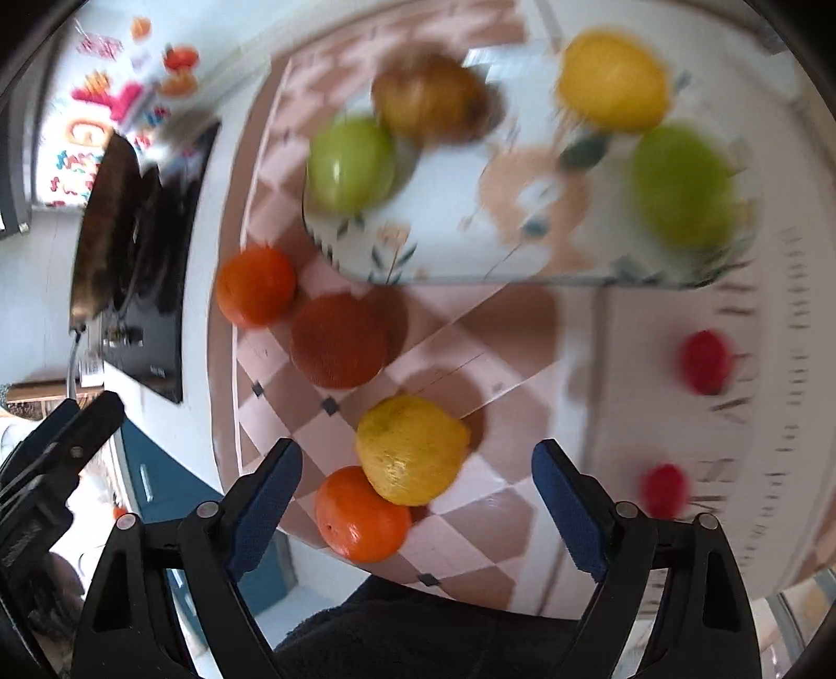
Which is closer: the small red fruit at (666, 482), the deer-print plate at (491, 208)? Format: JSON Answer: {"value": "small red fruit"}
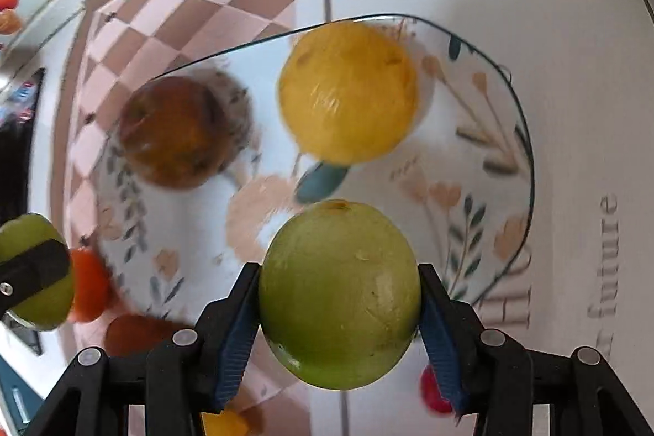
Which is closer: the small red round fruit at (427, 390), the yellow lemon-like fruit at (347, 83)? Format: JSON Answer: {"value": "yellow lemon-like fruit"}
